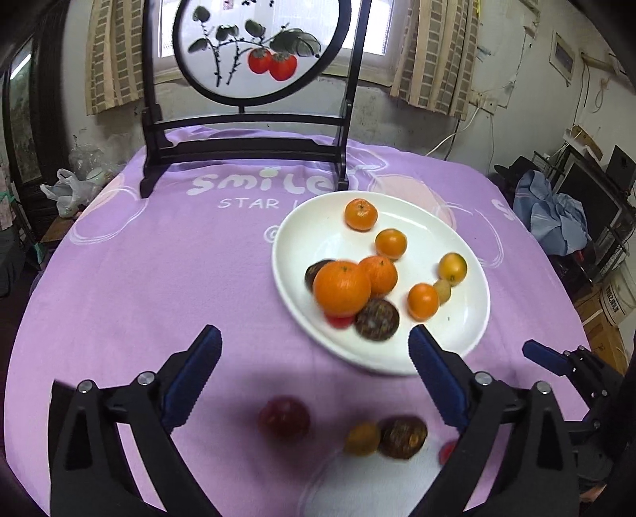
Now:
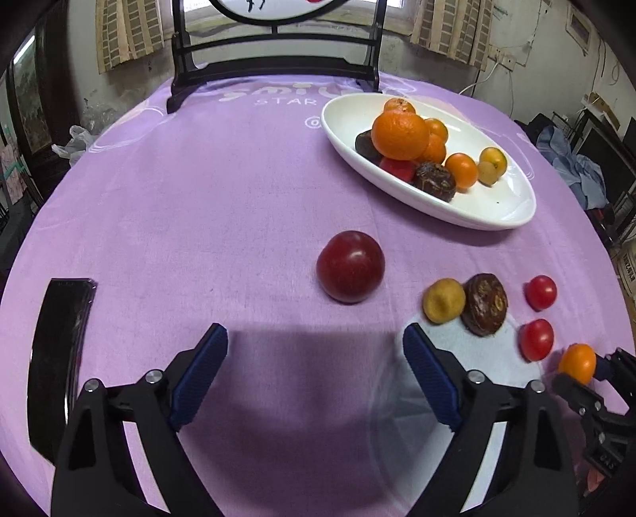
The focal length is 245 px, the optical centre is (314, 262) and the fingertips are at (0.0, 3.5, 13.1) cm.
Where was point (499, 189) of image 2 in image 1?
[453, 300]
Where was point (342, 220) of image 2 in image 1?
[284, 367]
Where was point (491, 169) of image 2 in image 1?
[447, 285]
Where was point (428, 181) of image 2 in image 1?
[368, 325]
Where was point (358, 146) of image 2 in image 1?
[307, 280]
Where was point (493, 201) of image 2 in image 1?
[444, 317]
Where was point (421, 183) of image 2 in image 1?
[360, 329]
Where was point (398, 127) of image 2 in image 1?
[338, 288]
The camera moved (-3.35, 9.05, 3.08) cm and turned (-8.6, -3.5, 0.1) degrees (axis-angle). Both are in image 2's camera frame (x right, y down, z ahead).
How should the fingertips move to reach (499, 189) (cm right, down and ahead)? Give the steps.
Match in image 1: (453, 300)
Lens distortion: too large to triangulate
Estimated depth ≈ 21.7 cm
Right of the camera ≈ 21.6 cm
Down from the camera ≈ -8.6 cm
From the fingertips = (right, down, depth) - fingertips = (21.6, -8.6, 21.7) - (0.0, 3.5, 13.1) = (21.6, -12.1, 8.6) cm
Between the fingers? no
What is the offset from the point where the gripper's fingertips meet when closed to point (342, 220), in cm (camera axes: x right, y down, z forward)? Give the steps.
Match in image 1: (284, 367)
Lens distortion: too large to triangulate
Estimated depth ≈ 17.5 cm
Right of the camera = (x - centre x) × depth / focal length = (342 - 314) × 17.5 / 245 = 2.0 cm
Down from the camera = (y - centre y) × depth / focal length = (220 - 262) × 17.5 / 245 = -3.0 cm
From the fingertips = (right, down, depth) - fingertips = (2.0, -3.0, 17.5) - (0.0, 3.5, 13.1) = (2.0, -6.5, 4.4) cm
Between the fingers? no
